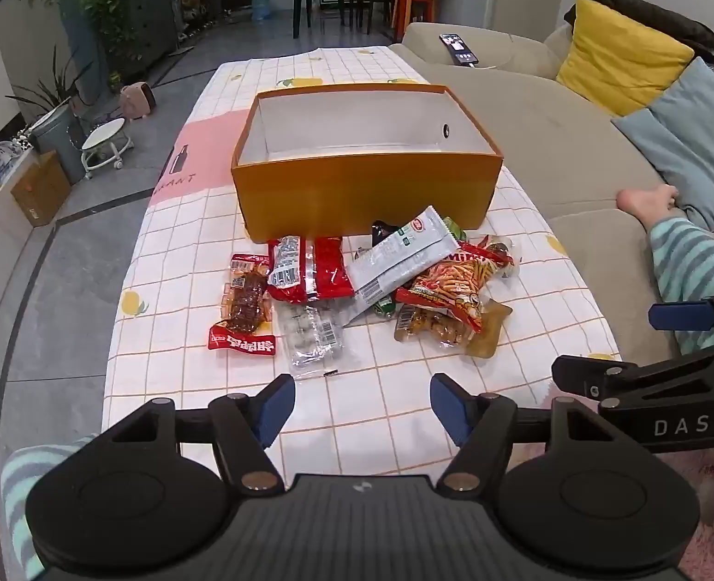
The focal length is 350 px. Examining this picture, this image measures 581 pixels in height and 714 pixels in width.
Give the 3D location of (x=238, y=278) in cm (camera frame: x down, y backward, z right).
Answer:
(-1.4, -36.2, -12.9)

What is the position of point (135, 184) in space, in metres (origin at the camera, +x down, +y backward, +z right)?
(-0.450, -1.178, -0.928)

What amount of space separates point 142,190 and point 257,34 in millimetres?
2892

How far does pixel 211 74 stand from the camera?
199.3cm

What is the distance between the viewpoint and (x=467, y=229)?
1.388 feet

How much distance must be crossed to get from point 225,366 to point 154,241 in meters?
0.23

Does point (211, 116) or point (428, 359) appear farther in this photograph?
point (211, 116)

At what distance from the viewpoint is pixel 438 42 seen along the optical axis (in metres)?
0.90

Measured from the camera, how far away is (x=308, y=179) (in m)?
0.34

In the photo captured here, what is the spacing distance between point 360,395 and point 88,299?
3.295 ft

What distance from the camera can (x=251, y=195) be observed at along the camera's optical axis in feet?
1.14

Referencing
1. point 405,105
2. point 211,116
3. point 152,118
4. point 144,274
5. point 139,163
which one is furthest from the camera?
point 152,118

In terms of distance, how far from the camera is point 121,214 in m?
1.06

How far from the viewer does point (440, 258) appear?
0.30m

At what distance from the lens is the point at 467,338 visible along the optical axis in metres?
0.30

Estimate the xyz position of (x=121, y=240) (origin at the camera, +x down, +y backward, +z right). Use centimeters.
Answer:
(-17.6, -98.2, -81.4)

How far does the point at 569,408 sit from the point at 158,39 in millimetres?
3852

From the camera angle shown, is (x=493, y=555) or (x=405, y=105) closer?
(x=493, y=555)

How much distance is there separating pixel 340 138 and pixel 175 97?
77.47 inches

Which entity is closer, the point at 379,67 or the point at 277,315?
the point at 277,315

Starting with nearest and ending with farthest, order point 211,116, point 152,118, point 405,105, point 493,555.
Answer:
1. point 493,555
2. point 405,105
3. point 211,116
4. point 152,118

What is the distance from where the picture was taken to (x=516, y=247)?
1.323ft

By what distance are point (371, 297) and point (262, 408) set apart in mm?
227
